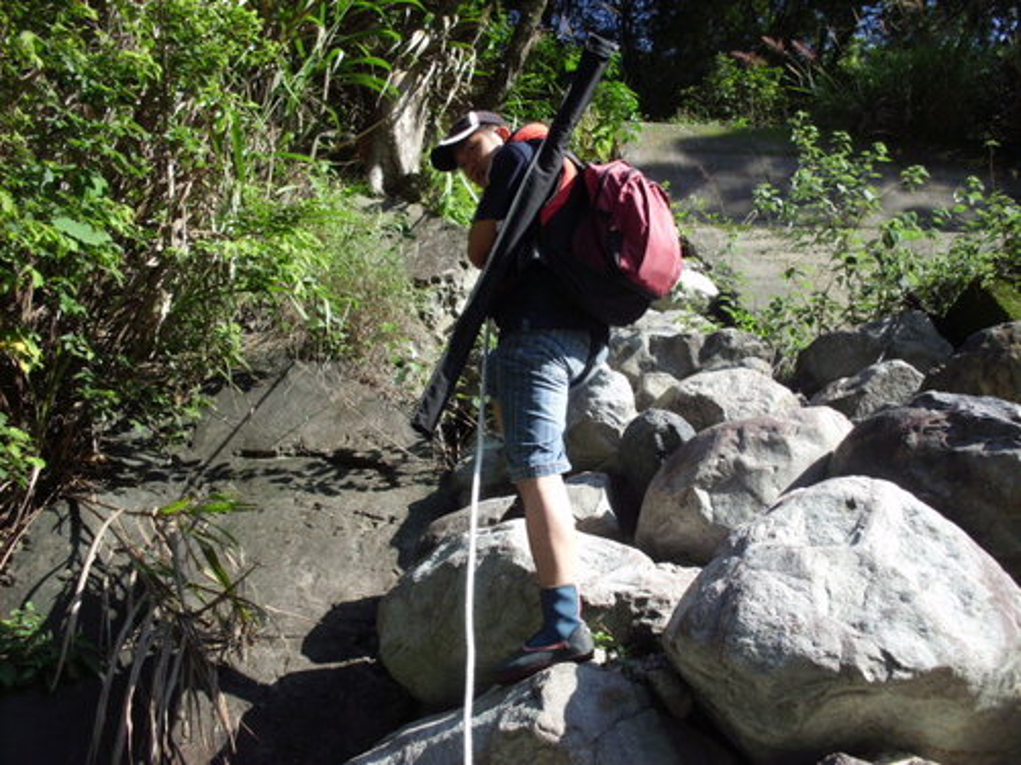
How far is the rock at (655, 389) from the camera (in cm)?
514.8
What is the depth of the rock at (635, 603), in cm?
320.5
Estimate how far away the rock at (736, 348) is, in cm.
538.7
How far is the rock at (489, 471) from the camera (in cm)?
469.5
